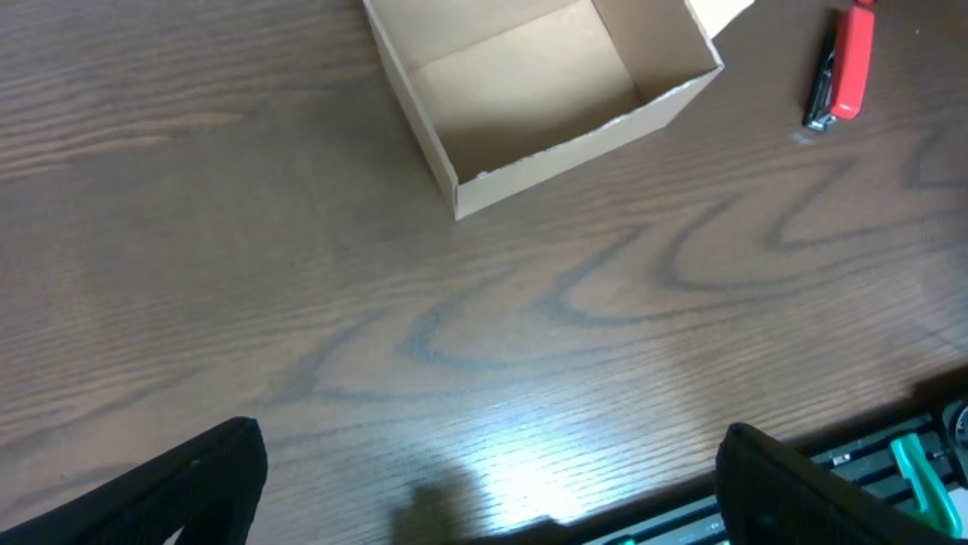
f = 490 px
<question>What is the lateral distance, with direction, from the gripper tips to the box at (536, 82)?</question>
<answer>right 4.0 cm</answer>
<question>How far is the box at (536, 82) from where the picture was taken?</question>
<answer>40.8 cm</answer>
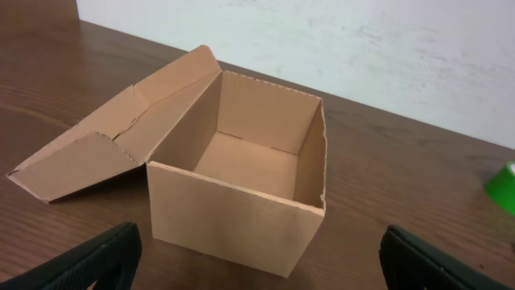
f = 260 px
<question>What is the lateral distance, with direction, from the gripper tips to the box at (222, 130)?</question>
<answer>left 5.5 cm</answer>
<question>How far is the box at (222, 130) from where the picture was taken?</question>
<answer>39.1 cm</answer>
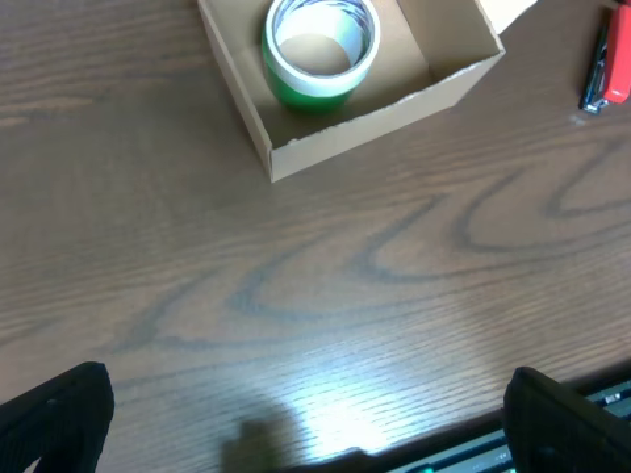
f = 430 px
<question>What is the lateral distance, with direction, from the gripper tips to the tape roll at (342, 20)?</question>
<answer>right 3.2 cm</answer>
<question>How far is the tape roll at (342, 20) from where the picture was taken?</question>
<answer>36.5 cm</answer>
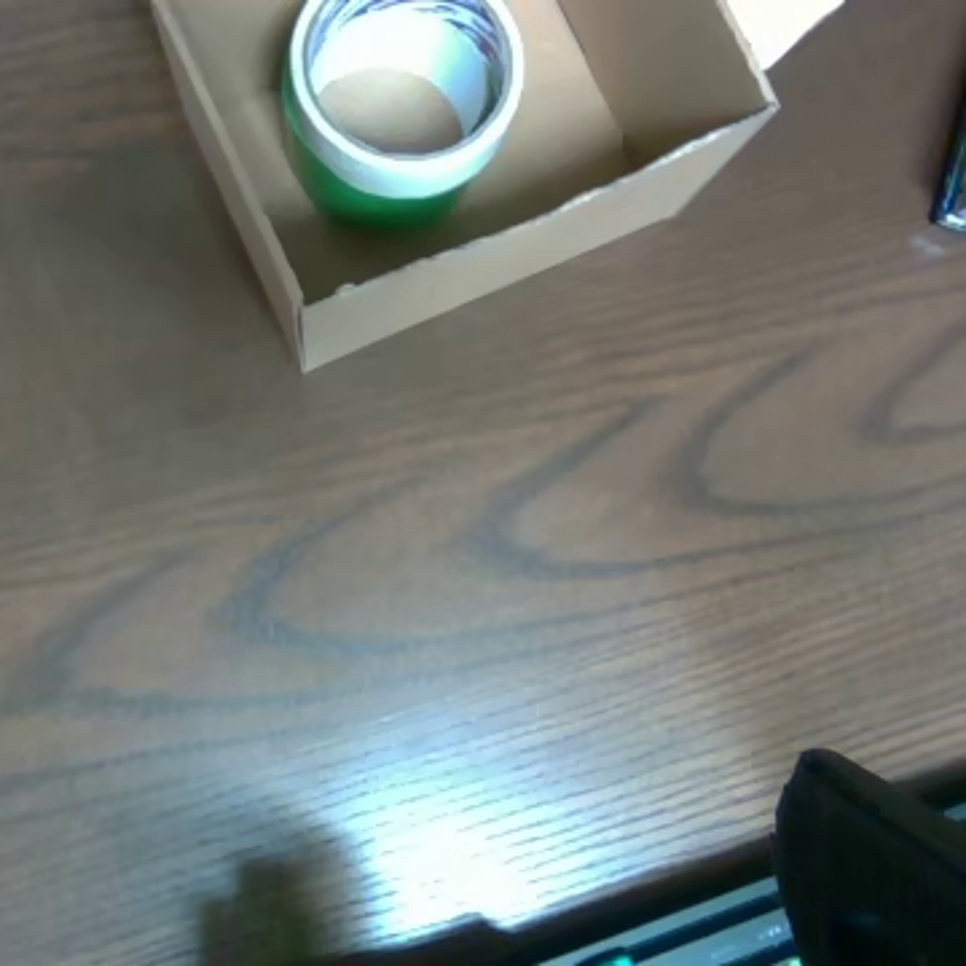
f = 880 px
<question>What is the lateral distance, with direction, from the gripper tips to the tape roll at (446, 41)?</question>
<answer>right 3.2 cm</answer>
<question>How far is the box at (648, 103) from where the picture was taken?</question>
<answer>38.4 cm</answer>
